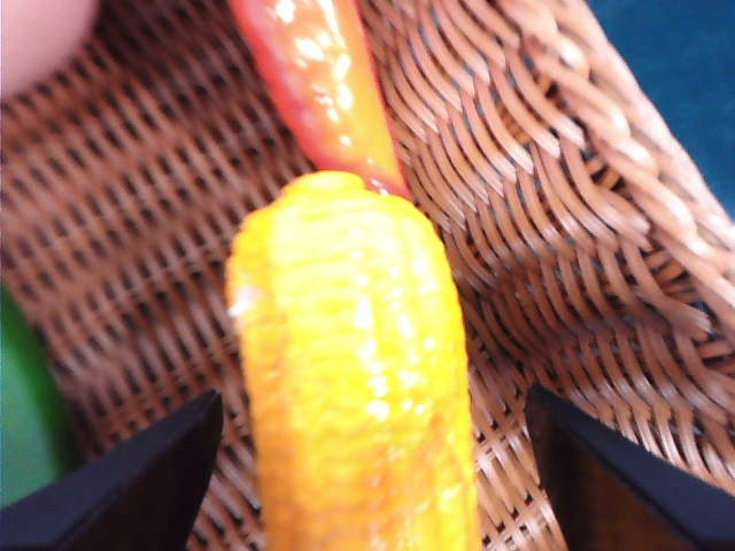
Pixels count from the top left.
point (293, 307) camera range ... 9.6 cm
farther item, point (552, 98) vs point (208, 90) ... Point (208, 90)
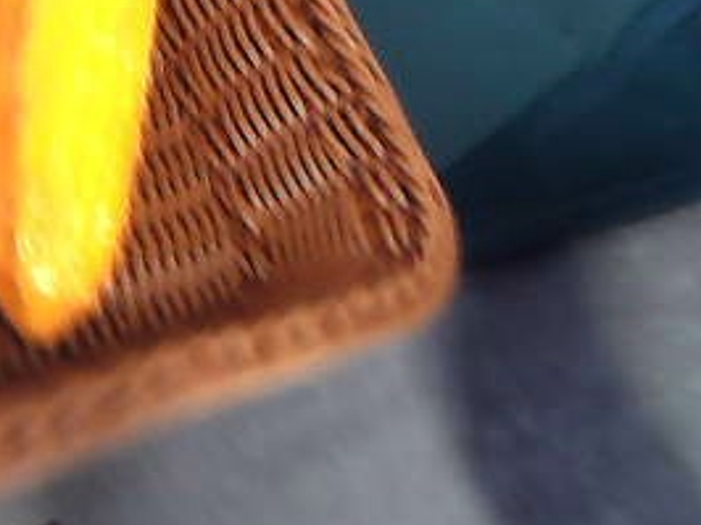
point (309, 162) camera range ... 36.4 cm
farther item, point (494, 312) vs the black tray at (586, 25) ... The black tray at (586, 25)
